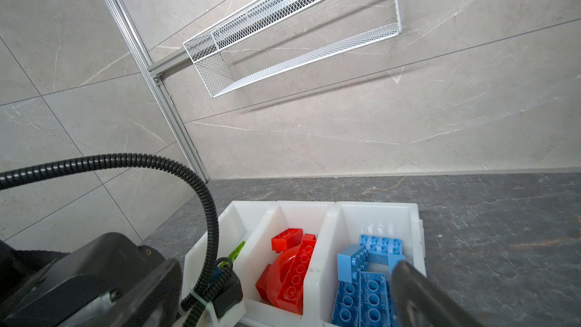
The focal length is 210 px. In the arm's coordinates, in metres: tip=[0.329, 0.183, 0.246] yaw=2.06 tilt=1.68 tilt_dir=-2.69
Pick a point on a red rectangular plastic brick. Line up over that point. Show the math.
Red rectangular plastic brick: at (286, 240)
Where the gripper would land: below the image
Offset right in the image ~ -0.053 m
Offset up in the image ~ 0.221 m
Image right, in the arm's axes = (cos(yaw), sin(yaw)) = (cos(2.06), sin(2.06)) = (-0.470, 0.883)
Image up, in the arm's axes = (-sin(yaw), cos(yaw)) = (-0.883, -0.470)
Move = offset right * image right + offset up * image up = -0.053 * (-0.470, 0.883) + 0.221 * (-0.883, -0.470) = (-0.170, -0.151) m
Target = tip + move = (0.329, 0.183) + (-0.170, -0.151) = (0.159, 0.032) m
Length of the move = sqrt((-0.170)**2 + (-0.151)**2) = 0.227 m
Lined up before moving (within 0.02 m)? 0.227 >= 0.02, so no
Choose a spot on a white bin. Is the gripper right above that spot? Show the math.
White bin: at (384, 222)
Where the gripper would land: below the image
Offset right in the image ~ 0.107 m
Offset up in the image ~ 0.198 m
Image right, in the arm's axes = (cos(yaw), sin(yaw)) = (cos(2.06), sin(2.06)) = (-0.470, 0.883)
Image up, in the arm's axes = (-sin(yaw), cos(yaw)) = (-0.883, -0.470)
Move = offset right * image right + offset up * image up = 0.107 * (-0.470, 0.883) + 0.198 * (-0.883, -0.470) = (-0.225, 0.001) m
Target = tip + move = (0.329, 0.183) + (-0.225, 0.001) = (0.104, 0.184) m
Length of the move = sqrt((-0.225)**2 + 0.001**2) = 0.225 m
Lined up (within 0.02 m)? 0.225 >= 0.02, so no
